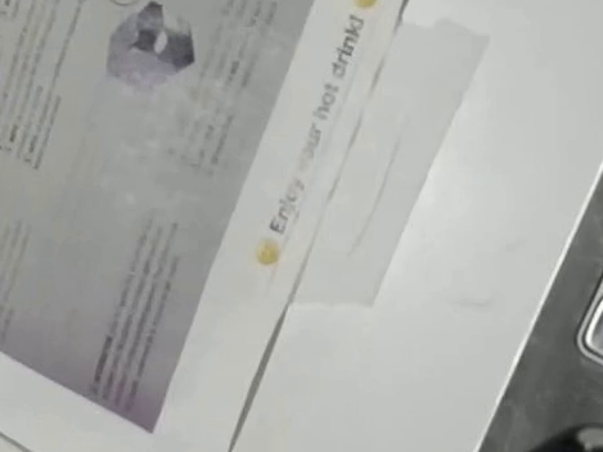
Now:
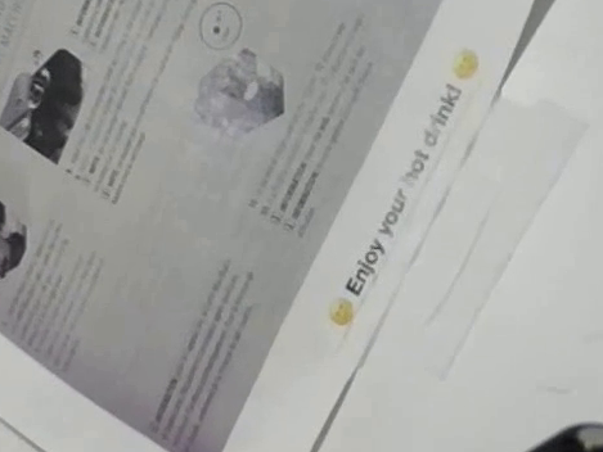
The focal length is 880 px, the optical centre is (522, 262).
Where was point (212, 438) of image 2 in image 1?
[152, 392]
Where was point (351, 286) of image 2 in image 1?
[274, 226]
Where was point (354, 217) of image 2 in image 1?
[270, 156]
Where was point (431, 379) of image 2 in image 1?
[358, 307]
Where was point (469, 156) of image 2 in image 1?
[377, 82]
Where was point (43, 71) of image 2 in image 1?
out of view
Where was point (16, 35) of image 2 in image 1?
out of view
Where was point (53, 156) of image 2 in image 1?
out of view
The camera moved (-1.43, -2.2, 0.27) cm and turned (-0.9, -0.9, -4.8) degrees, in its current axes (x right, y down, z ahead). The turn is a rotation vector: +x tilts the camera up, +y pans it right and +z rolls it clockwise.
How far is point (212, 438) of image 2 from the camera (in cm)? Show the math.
In image 1: (152, 392)
Lens distortion: small
With the camera's turn undone = (152, 392) rotated by (0.9, 0.9, 4.8) degrees = (160, 347)
Disparity in y = 347 - 438 = -91 px
Pixels from centre = 347 - 262 = 85 px
Depth = (focal length · move down - pixels from centre · move ahead) / disparity = (880 · (-2.2) - 85 · 0.27) / (-91) = (-1936 - 22.95) / (-91) = -1958.95 / (-91) = 21.5 cm
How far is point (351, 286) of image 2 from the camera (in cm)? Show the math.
In image 1: (274, 226)
Lens distortion: small
With the camera's turn undone = (274, 226) rotated by (0.9, 0.9, 4.8) degrees = (293, 192)
Disparity in y = 192 - 286 = -94 px
Pixels from centre = 192 - 262 = -70 px
Depth = (focal length · move down - pixels from centre · move ahead) / disparity = (880 · (-2.2) - (-70) · 0.27) / (-94) = (-1936 - (-18.9)) / (-94) = -1917.1 / (-94) = 20.4 cm
